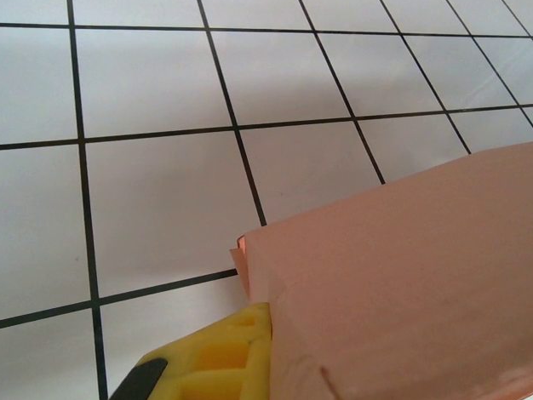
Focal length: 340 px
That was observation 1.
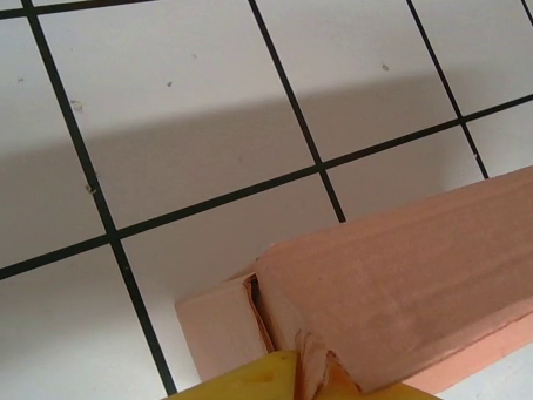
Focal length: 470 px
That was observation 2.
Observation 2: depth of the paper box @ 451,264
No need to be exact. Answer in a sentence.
In camera coordinates, the paper box @ 451,264 has a depth of 0.10 meters.
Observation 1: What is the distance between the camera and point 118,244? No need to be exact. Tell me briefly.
Point 118,244 sits 0.19 meters from the camera.
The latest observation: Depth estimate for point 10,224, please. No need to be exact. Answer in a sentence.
As far as I can tell, point 10,224 is 0.18 meters from the camera.
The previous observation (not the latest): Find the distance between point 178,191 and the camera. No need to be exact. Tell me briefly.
The image puts point 178,191 at a depth of 0.21 meters.
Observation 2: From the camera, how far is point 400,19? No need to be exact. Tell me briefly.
The camera sees point 400,19 at a depth of 0.27 meters.
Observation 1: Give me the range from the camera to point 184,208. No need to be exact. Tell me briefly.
Point 184,208 is at a depth of 0.20 meters.
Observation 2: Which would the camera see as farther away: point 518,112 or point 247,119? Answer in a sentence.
Between point 518,112 and point 247,119, the greater distance from the camera belongs to point 518,112.
